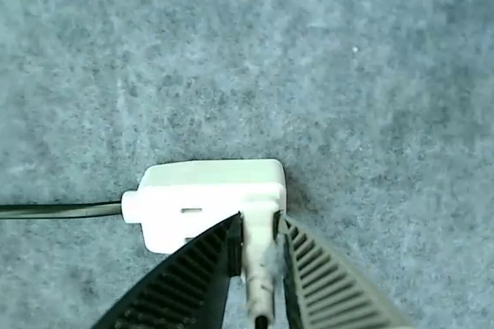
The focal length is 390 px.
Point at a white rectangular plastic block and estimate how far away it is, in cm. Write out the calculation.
Position in the image: (180, 199)
Edge pixels: (127, 222), (281, 165)
Size in pixels = sqrt((281 - 127)**2 + (222 - 165)**2) = 164 px
Real size ~ 5.8 cm
Depth = focal length * real size / size in pixels = 390 * 5.8 / 164 = 13.8 cm
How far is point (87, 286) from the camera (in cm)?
16.3
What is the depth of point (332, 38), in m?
0.122
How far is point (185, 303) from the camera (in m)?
0.090
